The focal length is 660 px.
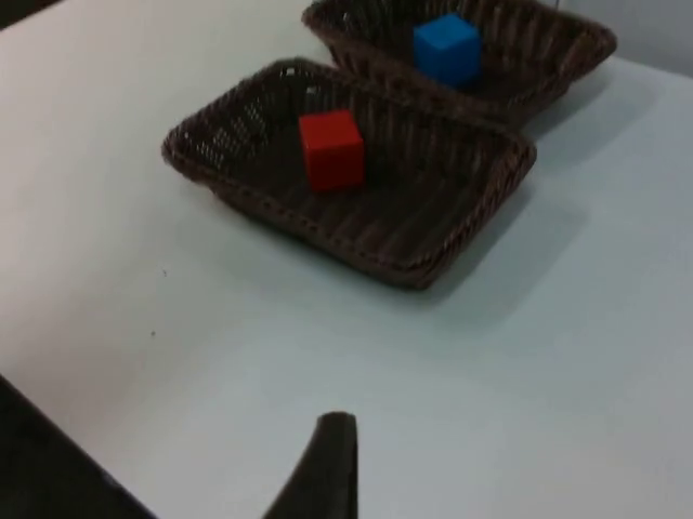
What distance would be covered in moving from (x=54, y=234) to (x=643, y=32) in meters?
0.651

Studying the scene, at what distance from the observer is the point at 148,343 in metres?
0.513

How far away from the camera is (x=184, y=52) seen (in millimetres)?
819

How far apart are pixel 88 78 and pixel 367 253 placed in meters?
0.499

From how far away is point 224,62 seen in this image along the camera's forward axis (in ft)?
2.613

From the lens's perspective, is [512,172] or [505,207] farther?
[505,207]

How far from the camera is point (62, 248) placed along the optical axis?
59.5 centimetres

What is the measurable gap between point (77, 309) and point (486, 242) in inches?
13.50

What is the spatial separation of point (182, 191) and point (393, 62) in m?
0.238

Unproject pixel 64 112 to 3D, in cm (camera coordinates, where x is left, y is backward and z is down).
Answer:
(31.4, -74.4, -18.5)

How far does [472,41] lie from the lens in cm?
66.1

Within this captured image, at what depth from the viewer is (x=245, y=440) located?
1.469ft

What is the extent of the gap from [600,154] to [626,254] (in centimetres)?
13.3

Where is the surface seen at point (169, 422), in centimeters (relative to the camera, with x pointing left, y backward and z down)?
(12.3, -46.3, 10.1)

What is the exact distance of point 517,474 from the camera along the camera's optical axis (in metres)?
0.417

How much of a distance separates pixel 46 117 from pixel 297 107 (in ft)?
0.957

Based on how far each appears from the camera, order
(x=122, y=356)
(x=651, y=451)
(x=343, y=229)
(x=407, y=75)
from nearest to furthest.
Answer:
(x=651, y=451)
(x=122, y=356)
(x=343, y=229)
(x=407, y=75)

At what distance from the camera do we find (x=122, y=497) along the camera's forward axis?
1.396ft

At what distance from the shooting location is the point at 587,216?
1.872ft

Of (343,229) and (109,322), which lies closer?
(109,322)

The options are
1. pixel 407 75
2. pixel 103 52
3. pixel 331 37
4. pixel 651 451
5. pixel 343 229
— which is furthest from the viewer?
pixel 103 52

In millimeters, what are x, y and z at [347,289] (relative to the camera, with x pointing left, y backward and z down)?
(-1, -534, 9)

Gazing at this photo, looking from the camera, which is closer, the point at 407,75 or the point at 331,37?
the point at 407,75
